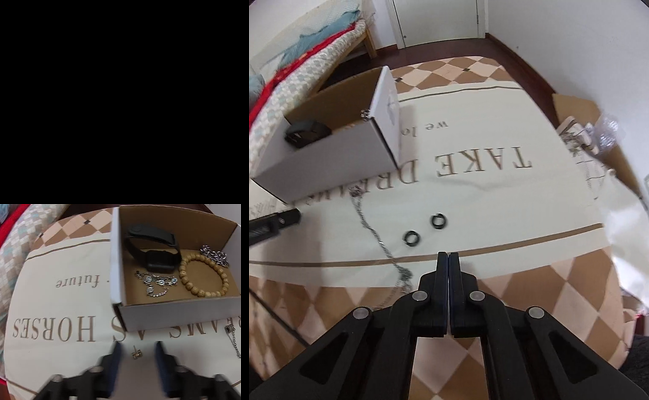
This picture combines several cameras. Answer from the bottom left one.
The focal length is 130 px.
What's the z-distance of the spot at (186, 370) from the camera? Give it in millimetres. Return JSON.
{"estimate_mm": 68}
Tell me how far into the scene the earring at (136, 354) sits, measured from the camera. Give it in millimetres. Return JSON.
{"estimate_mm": 123}
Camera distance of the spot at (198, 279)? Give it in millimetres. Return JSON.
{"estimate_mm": 148}
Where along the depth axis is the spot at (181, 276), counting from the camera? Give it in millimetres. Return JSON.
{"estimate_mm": 148}
